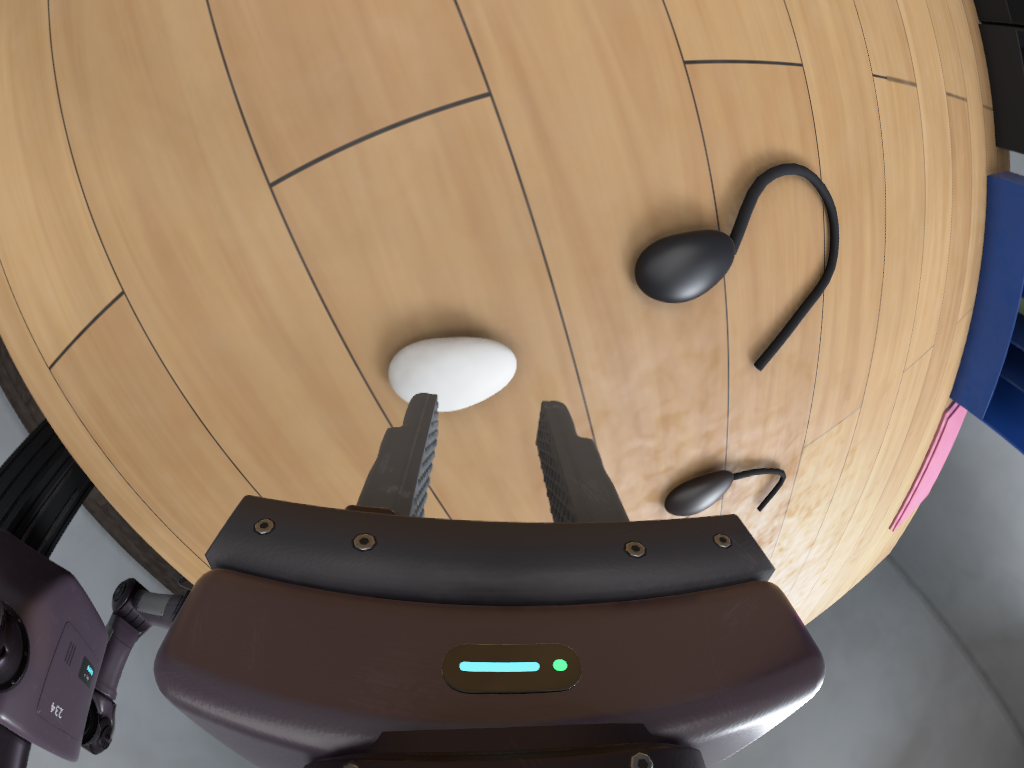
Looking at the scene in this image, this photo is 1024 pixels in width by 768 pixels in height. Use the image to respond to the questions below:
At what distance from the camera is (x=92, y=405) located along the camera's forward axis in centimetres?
20.6

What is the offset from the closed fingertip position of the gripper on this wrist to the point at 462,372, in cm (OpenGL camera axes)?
(-2.1, 2.1, -8.1)

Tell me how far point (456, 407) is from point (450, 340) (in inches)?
1.75

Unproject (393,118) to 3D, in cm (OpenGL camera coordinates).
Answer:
(-6.7, 15.0, -18.6)

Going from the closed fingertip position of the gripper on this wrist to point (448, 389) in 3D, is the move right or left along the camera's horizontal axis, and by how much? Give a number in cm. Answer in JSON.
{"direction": "left", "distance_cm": 3.0}

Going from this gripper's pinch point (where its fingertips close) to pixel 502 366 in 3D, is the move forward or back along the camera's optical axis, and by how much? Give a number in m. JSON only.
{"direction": "forward", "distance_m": 0.089}

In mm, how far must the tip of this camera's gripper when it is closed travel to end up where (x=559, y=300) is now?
128

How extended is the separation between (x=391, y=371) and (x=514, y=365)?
79mm

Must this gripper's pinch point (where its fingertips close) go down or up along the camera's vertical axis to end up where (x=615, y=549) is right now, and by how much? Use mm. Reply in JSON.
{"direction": "down", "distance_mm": 17}

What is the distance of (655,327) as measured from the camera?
0.946 ft

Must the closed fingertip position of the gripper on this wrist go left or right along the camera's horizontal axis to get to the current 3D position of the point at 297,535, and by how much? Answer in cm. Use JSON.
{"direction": "left", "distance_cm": 3.0}

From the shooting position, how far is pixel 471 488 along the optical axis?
1.061 ft

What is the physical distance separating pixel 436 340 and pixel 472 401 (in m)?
0.046

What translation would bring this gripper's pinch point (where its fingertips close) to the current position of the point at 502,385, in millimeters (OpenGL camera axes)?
(3, 13, -97)

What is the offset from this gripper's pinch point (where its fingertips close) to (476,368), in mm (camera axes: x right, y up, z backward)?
(-12, 24, -82)

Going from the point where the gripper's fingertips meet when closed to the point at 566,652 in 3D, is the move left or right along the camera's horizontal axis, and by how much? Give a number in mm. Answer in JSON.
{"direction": "right", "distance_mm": 17}

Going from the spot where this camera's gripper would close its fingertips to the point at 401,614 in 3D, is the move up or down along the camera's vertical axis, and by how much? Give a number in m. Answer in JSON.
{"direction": "down", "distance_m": 0.020}

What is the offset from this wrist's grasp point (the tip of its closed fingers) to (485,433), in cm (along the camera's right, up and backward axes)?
(-1.0, -2.3, -13.7)

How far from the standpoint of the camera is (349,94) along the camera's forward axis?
17.2 cm

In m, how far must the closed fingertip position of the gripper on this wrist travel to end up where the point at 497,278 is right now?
0.116
